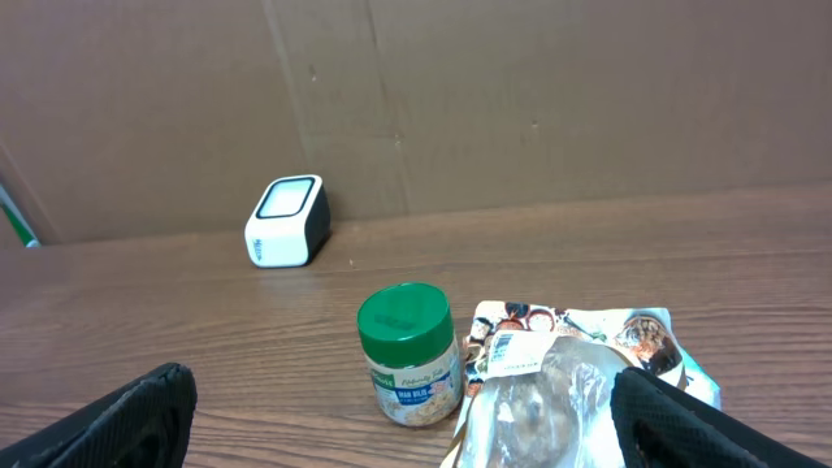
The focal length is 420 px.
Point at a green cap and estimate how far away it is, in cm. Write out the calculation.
Position in the image: (406, 324)
Edges: (360, 334), (449, 316)
Span in the image = √((449 - 360)² + (334 - 316)²) = 91 px
Actual span ≈ 6.0 cm
Distance from the camera = focal length × actual span / span in the image = 420 × 6.0 / 91 = 27.7 cm
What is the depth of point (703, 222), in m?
0.481
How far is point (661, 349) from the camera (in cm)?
24.7
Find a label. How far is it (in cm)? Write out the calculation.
Position in the image: (417, 390)
Edges: (377, 395), (460, 378)
Span in the image = √((460 - 377)² + (395 - 378)²) = 85 px
Actual span ≈ 6.0 cm
Distance from the camera = focal length × actual span / span in the image = 420 × 6.0 / 85 = 29.6 cm
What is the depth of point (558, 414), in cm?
24.2
